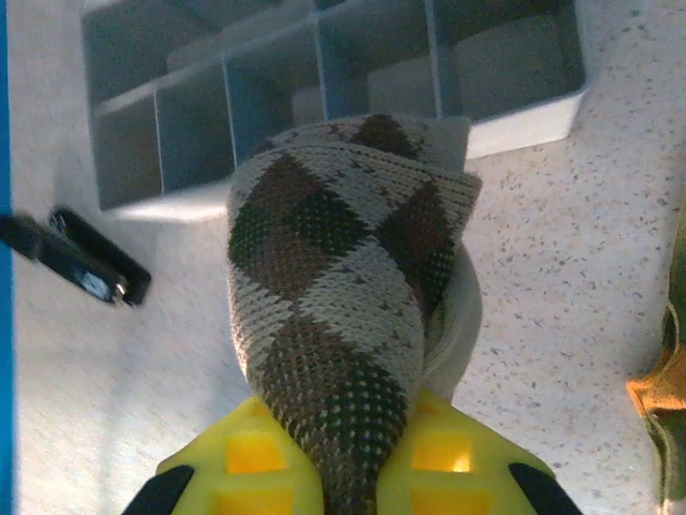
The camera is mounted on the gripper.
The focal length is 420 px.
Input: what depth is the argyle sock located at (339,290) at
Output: 7.3 centimetres
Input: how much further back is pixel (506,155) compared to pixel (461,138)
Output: 16.3 centimetres
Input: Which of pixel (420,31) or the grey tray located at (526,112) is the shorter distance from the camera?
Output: the grey tray located at (526,112)
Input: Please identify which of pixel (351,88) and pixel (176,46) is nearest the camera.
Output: pixel (351,88)
